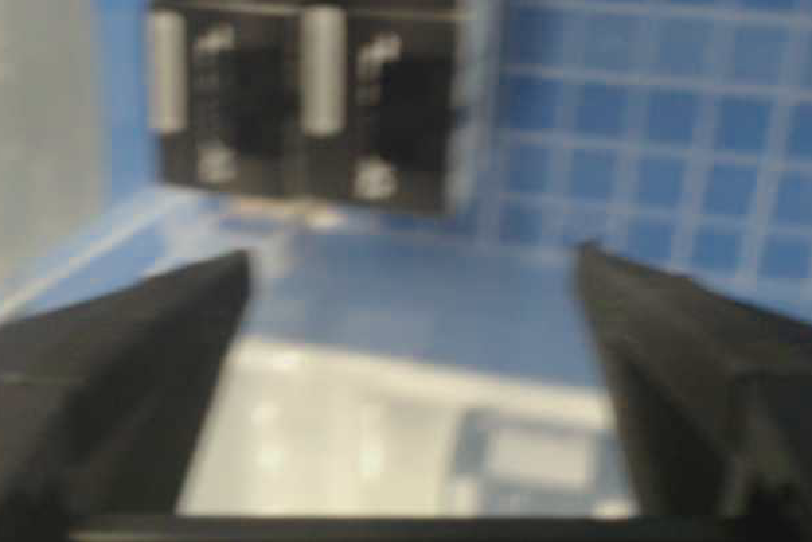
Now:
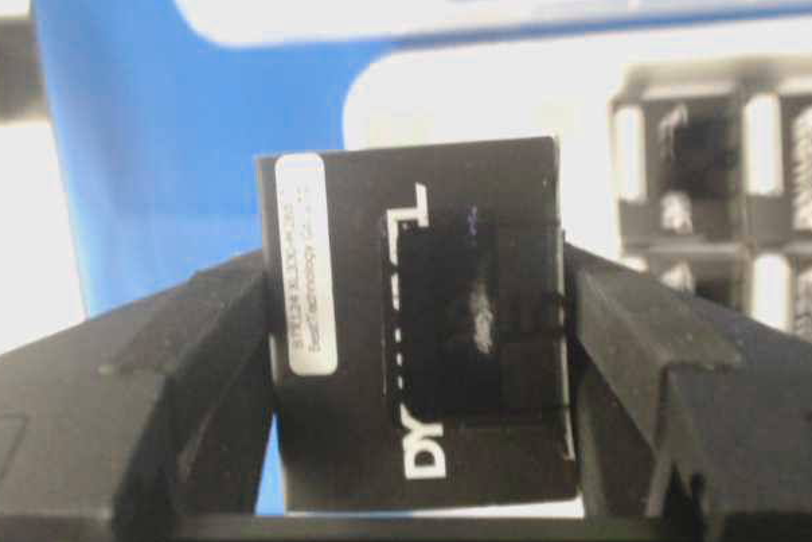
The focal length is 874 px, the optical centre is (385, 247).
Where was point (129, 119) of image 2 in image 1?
out of view
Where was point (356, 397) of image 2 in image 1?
out of view
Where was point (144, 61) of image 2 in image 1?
out of view
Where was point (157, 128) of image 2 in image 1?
out of view
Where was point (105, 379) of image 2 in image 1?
on the gripper
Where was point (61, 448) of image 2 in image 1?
on the gripper
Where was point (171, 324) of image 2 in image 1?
on the gripper
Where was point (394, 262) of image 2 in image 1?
out of view
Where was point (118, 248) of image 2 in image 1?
out of view
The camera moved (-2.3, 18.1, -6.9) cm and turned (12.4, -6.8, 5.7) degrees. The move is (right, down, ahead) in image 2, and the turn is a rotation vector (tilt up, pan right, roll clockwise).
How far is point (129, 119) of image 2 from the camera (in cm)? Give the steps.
Same point in image 1: out of view, so can't triangulate
Estimated depth ~ 47.4 cm
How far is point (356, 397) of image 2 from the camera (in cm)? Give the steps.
Same point in image 1: out of view, so can't triangulate
Estimated depth ~ 13.4 cm
